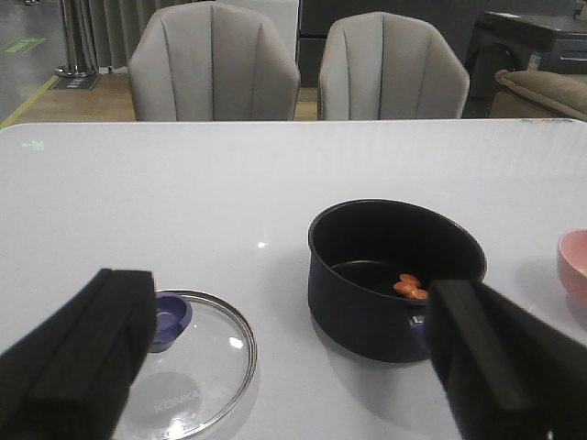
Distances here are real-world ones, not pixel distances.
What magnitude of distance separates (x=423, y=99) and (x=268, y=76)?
0.493 metres

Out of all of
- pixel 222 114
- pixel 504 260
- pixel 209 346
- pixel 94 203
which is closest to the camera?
pixel 209 346

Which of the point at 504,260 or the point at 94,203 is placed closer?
the point at 504,260

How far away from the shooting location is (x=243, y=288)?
497mm

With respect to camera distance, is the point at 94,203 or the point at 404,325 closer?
the point at 404,325

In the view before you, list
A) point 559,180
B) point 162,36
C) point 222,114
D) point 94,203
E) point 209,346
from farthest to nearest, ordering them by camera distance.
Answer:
point 222,114 > point 162,36 > point 559,180 > point 94,203 > point 209,346

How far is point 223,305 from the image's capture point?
0.464 metres

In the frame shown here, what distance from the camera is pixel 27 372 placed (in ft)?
0.234

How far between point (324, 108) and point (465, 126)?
0.440 meters

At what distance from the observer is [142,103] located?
1.238 m

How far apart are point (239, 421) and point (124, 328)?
0.318 m

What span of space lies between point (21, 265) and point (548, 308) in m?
0.587

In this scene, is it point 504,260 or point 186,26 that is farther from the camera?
point 186,26

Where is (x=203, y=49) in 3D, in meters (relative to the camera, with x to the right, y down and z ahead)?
(-0.267, -0.440, 1.320)

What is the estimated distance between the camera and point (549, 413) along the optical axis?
0.234ft

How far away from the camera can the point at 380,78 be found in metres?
1.423

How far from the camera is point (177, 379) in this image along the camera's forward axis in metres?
0.393

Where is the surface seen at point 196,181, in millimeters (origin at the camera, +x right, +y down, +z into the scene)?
(-153, -29, 706)

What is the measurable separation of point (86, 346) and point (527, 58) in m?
2.222

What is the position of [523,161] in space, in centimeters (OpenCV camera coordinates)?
(43.3, -7.2, 85.8)

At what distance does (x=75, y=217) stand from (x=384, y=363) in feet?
1.419

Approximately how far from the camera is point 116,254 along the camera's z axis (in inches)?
21.14

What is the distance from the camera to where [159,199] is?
65.3 centimetres
